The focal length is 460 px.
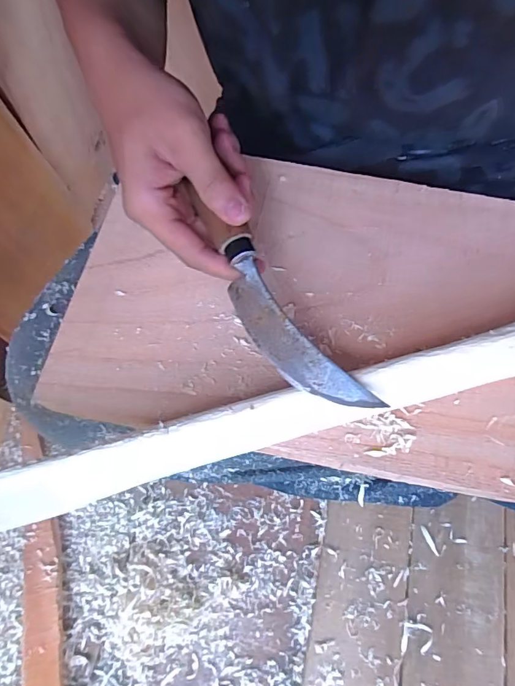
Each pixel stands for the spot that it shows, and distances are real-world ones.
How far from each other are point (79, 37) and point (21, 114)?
20.5 centimetres

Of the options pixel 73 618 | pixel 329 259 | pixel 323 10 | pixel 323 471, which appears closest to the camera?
pixel 323 10

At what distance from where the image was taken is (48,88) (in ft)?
1.64

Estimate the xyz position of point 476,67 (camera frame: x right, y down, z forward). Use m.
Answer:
(0.123, -0.151, 0.248)

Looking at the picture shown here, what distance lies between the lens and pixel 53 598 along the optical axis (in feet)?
1.32

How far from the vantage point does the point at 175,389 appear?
278 millimetres

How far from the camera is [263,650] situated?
39.7 centimetres

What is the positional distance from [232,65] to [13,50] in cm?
23.0

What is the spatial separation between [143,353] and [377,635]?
33.1 cm

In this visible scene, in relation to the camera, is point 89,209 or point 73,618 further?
point 89,209

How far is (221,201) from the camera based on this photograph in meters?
0.26

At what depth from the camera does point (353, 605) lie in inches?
15.85

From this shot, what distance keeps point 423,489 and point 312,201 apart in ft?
0.87

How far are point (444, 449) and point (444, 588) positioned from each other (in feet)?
0.80

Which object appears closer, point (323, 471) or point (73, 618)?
point (323, 471)

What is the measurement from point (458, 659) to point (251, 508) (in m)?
0.23

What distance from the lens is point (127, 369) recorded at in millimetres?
287

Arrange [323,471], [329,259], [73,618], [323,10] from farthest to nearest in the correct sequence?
[73,618]
[323,471]
[329,259]
[323,10]

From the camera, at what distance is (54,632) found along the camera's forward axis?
0.39 m

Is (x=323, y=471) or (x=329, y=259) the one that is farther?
(x=323, y=471)

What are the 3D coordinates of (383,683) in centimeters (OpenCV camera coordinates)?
(11.4, 30.2, 37.6)

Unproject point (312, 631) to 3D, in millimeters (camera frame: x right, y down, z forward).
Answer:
(54, 264, 398)

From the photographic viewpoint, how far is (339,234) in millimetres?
313
